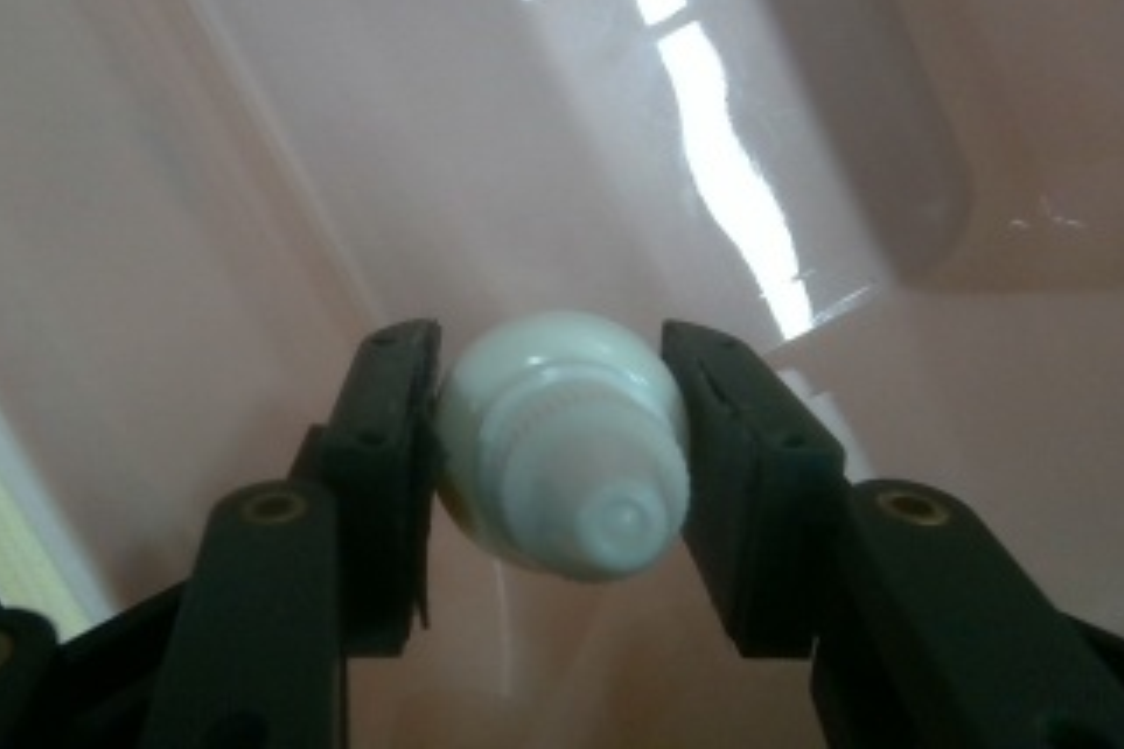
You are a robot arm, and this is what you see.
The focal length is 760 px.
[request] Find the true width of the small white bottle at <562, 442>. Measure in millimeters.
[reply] 26mm or so.
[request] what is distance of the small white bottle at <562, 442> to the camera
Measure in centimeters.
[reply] I'd say 7.5cm.
